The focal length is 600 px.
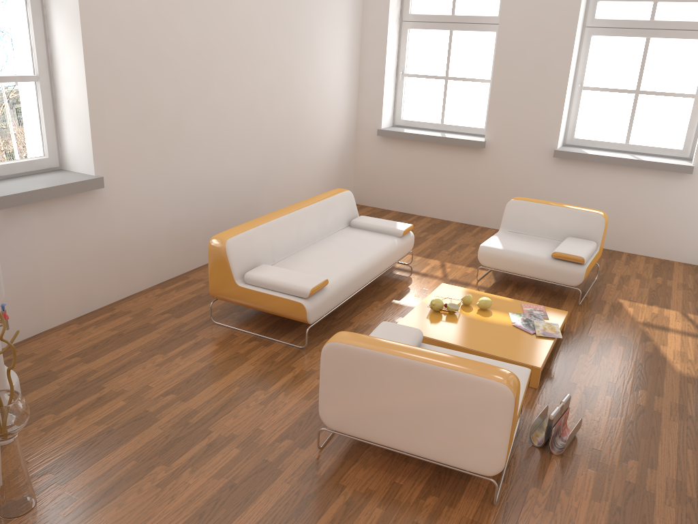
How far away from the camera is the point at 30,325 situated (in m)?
4.05

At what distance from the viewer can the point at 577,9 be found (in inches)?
240

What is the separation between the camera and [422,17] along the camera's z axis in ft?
23.5

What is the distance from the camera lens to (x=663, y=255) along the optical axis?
6.34 metres

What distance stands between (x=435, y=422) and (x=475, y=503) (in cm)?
44

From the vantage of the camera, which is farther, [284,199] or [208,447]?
[284,199]

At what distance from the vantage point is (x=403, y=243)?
213 inches

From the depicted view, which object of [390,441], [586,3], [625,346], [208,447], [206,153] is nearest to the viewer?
[390,441]

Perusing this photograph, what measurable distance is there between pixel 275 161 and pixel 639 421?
13.5 feet

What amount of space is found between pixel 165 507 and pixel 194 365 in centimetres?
125

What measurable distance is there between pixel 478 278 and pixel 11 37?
4920 mm

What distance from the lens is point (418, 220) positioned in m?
7.33

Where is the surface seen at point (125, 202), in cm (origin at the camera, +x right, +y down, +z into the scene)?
(-168, -45, 456)

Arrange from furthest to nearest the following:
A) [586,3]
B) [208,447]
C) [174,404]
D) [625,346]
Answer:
[586,3] → [625,346] → [174,404] → [208,447]

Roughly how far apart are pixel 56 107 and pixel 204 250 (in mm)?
1747

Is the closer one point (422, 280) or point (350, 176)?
point (422, 280)

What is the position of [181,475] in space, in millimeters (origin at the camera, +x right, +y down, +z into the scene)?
(-791, 1010, 2856)

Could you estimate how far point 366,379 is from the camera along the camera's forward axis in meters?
2.80

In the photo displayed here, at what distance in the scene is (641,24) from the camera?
6141 mm

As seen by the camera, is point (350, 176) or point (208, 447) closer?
point (208, 447)

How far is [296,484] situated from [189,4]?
12.3 ft

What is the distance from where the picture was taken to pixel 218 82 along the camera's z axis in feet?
17.1

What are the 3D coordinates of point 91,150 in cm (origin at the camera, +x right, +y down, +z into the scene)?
(-179, -78, 421)
